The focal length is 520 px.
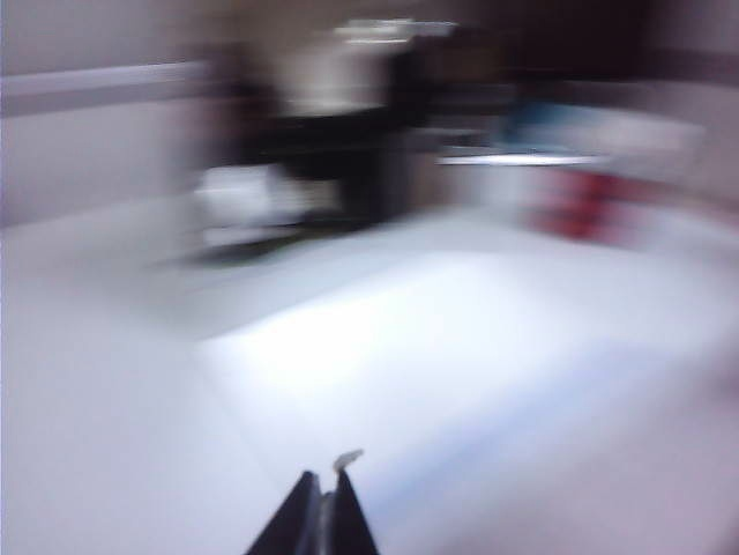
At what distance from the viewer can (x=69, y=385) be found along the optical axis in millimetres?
278

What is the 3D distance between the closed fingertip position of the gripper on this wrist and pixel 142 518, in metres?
0.153

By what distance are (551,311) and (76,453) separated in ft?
0.889

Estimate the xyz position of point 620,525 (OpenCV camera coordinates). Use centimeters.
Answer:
(9.4, 9.6, 20.5)

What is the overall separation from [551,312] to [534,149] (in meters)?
0.416

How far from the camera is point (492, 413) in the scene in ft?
0.843

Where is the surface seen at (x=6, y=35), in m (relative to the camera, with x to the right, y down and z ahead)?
(-0.336, -0.219, 0.469)

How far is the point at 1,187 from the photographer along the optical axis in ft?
1.630

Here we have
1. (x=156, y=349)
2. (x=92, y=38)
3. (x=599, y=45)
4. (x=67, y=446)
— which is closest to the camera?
(x=67, y=446)

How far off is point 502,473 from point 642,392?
96 millimetres

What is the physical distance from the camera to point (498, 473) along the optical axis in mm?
226

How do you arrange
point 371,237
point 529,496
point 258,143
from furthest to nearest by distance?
point 371,237, point 258,143, point 529,496

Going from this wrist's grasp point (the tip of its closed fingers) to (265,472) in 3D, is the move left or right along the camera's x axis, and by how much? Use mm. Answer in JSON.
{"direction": "left", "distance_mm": 40}

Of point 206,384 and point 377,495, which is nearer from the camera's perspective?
point 377,495

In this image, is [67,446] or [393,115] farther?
[393,115]

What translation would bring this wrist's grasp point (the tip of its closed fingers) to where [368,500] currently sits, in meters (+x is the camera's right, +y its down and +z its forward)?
(0.005, 0.052, 0.120)

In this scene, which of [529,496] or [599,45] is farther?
[599,45]

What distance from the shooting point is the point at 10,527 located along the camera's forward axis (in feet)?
0.671

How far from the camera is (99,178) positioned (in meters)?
0.545

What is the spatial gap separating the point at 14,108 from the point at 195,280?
277mm

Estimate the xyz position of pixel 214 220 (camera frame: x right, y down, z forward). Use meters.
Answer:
(-0.122, -0.043, 0.389)

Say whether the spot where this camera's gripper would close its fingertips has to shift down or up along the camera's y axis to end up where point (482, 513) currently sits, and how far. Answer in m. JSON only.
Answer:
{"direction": "down", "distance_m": 0.055}

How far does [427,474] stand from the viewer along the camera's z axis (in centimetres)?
22.5

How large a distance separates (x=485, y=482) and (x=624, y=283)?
0.208 meters

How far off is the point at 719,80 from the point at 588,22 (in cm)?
17.8

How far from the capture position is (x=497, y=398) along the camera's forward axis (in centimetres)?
26.6

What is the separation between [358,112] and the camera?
40.7 centimetres
